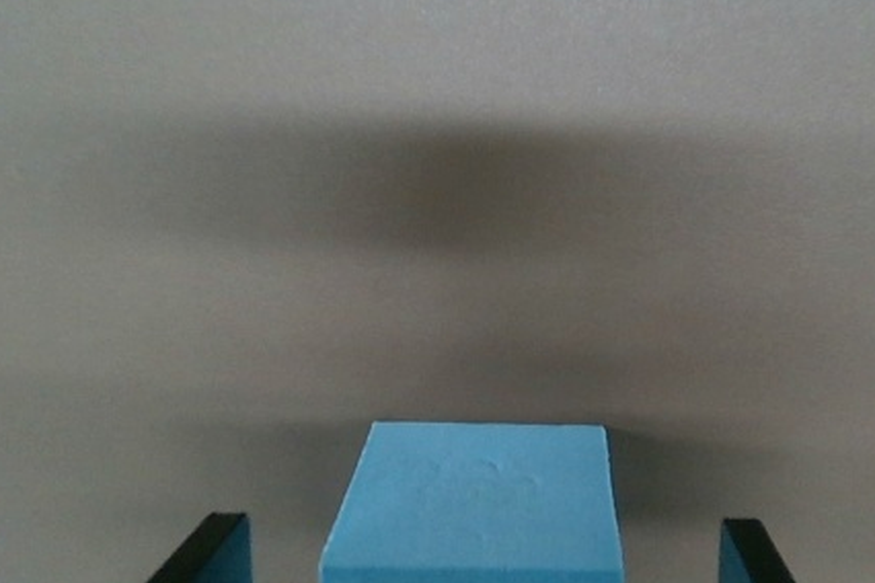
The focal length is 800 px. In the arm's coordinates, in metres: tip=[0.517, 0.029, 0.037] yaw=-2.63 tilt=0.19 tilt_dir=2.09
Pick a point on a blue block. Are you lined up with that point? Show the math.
Blue block: pixel (471, 573)
Where the gripper would land: (488, 533)
Error right in the image ≈ -0.001 m
Error up in the image ≈ 0.004 m
Image right, in the arm's axes = (cos(yaw), sin(yaw)) = (cos(-2.63), sin(-2.63)) = (-0.872, -0.490)
Image up, in the arm's axes = (-sin(yaw), cos(yaw)) = (0.490, -0.872)
Move = error right × image right + error up × image up = -0.001 × (-0.872, -0.490) + 0.004 × (0.490, -0.872) = (0.003, -0.003) m
Target = tip + move = (0.517, 0.029) + (0.003, -0.003) = (0.520, 0.026) m
Length of the move = √(0.003² + (-0.003)²) = 0.004 m
Lined up (within 0.02 m)? 0.004 < 0.02, so yes
